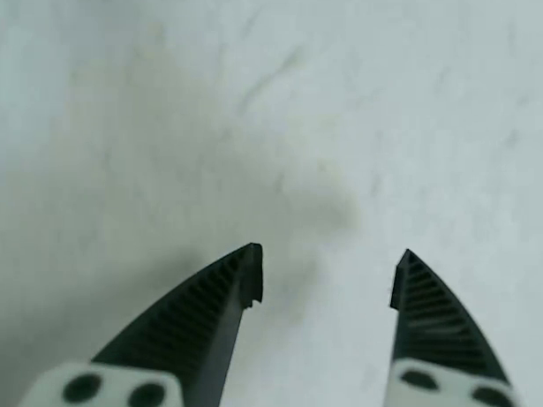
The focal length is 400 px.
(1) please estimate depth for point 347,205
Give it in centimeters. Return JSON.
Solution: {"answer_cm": 15.3}
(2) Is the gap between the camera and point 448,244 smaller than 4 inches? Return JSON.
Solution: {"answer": false}
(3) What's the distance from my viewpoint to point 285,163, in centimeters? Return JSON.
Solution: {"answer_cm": 15.4}
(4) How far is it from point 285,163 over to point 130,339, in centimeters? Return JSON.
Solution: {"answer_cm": 8.7}
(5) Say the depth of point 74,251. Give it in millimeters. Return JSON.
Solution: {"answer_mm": 147}
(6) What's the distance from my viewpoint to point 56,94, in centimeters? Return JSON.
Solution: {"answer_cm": 15.2}
